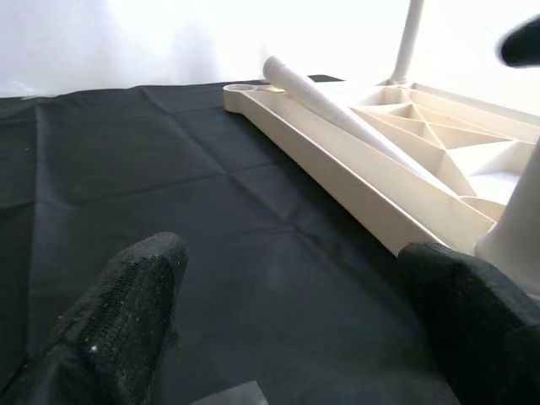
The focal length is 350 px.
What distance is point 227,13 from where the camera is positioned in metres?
0.598

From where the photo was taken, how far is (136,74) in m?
0.560

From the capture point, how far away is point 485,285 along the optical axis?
66 millimetres

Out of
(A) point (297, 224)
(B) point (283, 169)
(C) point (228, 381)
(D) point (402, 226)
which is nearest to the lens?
(C) point (228, 381)

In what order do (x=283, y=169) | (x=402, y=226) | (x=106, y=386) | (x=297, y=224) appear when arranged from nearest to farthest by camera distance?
(x=106, y=386)
(x=402, y=226)
(x=297, y=224)
(x=283, y=169)

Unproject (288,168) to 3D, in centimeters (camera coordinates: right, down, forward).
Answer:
(1.7, -3.3, 32.5)

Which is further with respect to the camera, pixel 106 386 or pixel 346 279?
pixel 346 279

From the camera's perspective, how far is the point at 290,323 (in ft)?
0.567

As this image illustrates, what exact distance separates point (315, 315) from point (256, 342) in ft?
0.113

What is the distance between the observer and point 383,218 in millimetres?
215

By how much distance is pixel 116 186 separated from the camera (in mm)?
282

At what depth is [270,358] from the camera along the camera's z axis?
0.509 ft

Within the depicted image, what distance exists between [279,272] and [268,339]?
1.85 inches

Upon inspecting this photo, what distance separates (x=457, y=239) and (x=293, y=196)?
0.415 feet

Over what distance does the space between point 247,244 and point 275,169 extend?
11.5 centimetres

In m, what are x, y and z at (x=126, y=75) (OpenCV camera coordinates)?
(-0.233, -0.205, 0.552)

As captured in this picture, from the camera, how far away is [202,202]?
0.874ft

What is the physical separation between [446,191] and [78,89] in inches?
21.04

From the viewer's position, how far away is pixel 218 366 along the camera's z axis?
151mm

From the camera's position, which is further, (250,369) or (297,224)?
(297,224)

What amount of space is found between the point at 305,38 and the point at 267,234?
59.7 cm

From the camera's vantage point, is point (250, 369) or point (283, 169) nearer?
point (250, 369)

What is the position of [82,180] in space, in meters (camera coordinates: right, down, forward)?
(-0.157, -0.019, 0.286)
